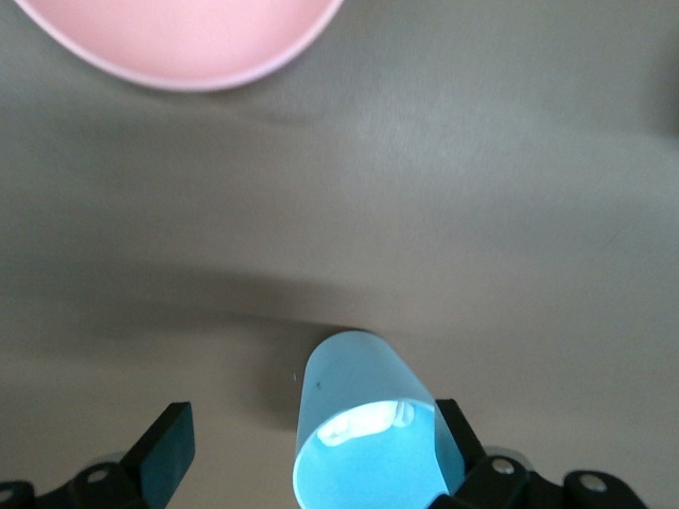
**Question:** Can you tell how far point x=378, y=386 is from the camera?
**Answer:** The camera sees point x=378, y=386 at a depth of 177 millimetres.

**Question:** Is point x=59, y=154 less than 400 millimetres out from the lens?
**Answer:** Yes.

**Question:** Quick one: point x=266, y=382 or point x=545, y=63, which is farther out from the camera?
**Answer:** Between point x=545, y=63 and point x=266, y=382, the more distant from the lens is point x=266, y=382.

